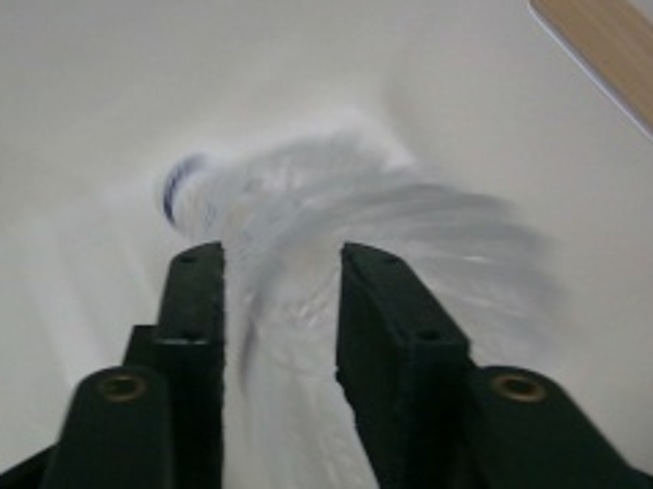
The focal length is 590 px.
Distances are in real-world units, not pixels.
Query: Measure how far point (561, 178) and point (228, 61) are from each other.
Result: 13.4 centimeters
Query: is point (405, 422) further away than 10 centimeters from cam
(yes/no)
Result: no
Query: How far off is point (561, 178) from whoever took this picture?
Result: 23.4 centimeters
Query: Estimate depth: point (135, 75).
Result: 21.6 centimeters
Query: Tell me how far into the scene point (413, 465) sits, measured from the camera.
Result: 7.9 centimeters
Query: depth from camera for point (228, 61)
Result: 23.7 centimeters
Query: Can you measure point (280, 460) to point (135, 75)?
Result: 15.1 centimeters
